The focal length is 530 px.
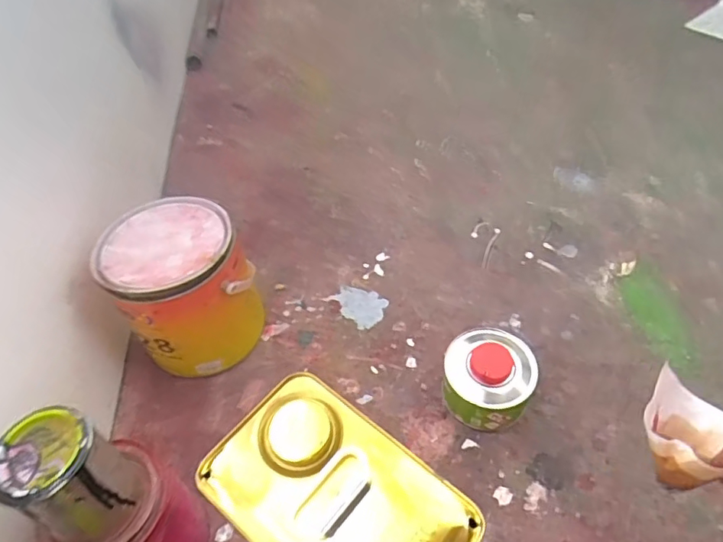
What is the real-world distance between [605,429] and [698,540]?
12.9 cm

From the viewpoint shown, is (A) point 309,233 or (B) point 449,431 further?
(A) point 309,233

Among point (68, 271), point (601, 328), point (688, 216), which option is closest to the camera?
point (68, 271)

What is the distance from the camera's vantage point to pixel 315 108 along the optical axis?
1.068 metres

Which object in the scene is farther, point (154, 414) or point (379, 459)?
point (154, 414)

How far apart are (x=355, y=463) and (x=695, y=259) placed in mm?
626

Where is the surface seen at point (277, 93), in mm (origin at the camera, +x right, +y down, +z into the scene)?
(-176, -374, 1118)

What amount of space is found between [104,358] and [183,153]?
19.56 inches

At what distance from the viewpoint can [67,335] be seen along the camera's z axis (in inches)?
22.77

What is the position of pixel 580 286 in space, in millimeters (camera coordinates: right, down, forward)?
(303, 22, 733)

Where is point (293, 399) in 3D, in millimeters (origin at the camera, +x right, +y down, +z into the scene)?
(-49, 93, 382)

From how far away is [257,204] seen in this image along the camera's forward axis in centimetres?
89.9

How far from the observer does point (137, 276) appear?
0.578 meters

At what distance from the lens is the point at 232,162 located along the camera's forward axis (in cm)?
99.2

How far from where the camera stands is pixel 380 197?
0.883 meters

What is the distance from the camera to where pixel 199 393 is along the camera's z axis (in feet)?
2.228

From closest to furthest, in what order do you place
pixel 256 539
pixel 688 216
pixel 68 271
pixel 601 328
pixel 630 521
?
pixel 256 539 < pixel 630 521 < pixel 68 271 < pixel 601 328 < pixel 688 216

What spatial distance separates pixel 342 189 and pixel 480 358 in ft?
1.396

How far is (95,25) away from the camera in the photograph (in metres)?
0.811

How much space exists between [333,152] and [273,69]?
36.0 centimetres

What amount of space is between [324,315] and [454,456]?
25.3 cm

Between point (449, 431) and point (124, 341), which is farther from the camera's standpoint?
point (124, 341)

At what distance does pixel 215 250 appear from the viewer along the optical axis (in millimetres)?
587
